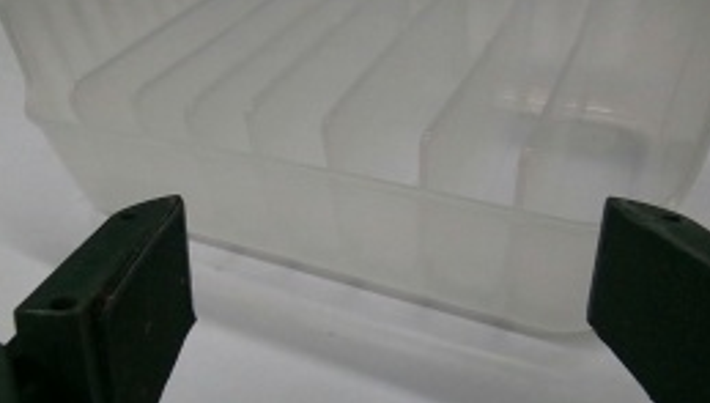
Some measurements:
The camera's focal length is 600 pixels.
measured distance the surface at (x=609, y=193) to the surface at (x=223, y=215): 14.3 centimetres.
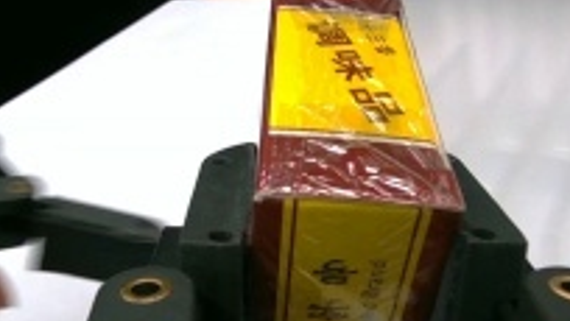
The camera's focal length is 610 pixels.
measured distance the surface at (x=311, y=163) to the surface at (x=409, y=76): 2.6 centimetres.
